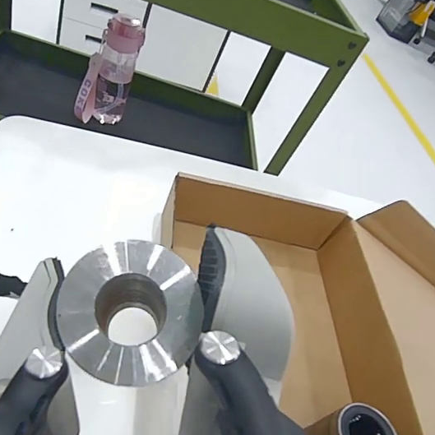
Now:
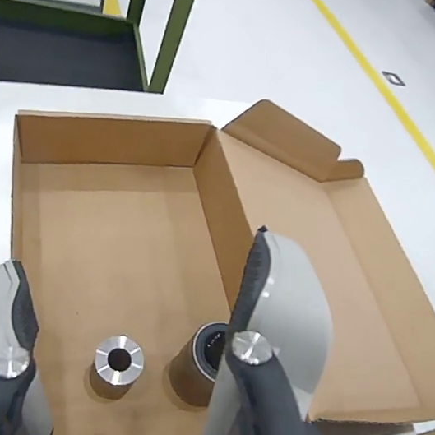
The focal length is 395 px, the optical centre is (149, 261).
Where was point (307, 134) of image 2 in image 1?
[434, 239]
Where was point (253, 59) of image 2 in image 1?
[339, 158]
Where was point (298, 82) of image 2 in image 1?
[381, 186]
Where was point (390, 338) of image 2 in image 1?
out of view
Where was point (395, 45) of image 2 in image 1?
out of view
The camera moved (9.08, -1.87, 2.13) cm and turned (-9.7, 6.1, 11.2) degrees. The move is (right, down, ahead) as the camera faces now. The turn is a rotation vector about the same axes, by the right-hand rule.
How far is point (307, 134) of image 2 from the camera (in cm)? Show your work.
In image 1: (434, 239)
Lens distortion: too large to triangulate
Depth ≈ 46.5 cm
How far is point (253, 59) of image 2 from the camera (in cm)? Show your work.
In image 1: (339, 158)
Lens distortion: too large to triangulate
Depth ≈ 181.9 cm
